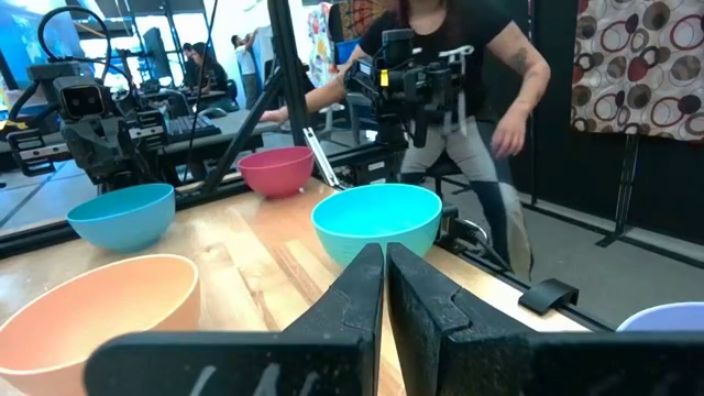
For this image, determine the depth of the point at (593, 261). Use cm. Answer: Depth: 146.1cm.
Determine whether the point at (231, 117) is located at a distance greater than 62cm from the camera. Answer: Yes.
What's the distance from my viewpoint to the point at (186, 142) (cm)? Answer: Approximately 100.9cm.
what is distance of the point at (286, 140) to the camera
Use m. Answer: 0.860m or so.
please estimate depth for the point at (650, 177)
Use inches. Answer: It's roughly 57.1in from the lens.
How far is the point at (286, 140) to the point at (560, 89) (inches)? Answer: ~54.2in
